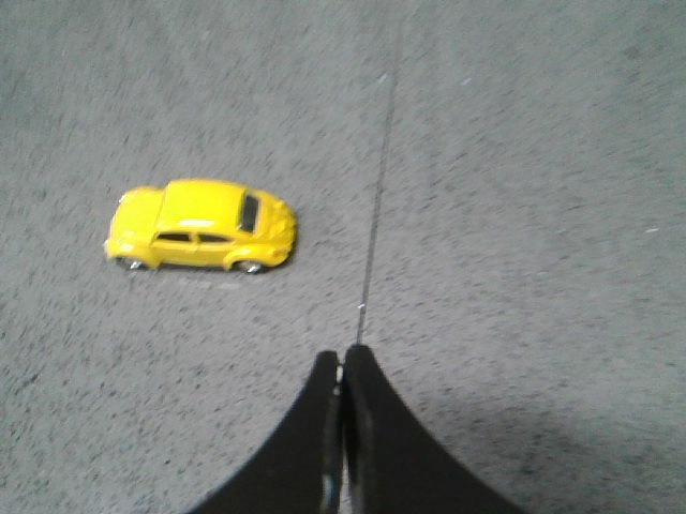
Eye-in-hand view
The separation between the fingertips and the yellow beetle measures 7.5 in.
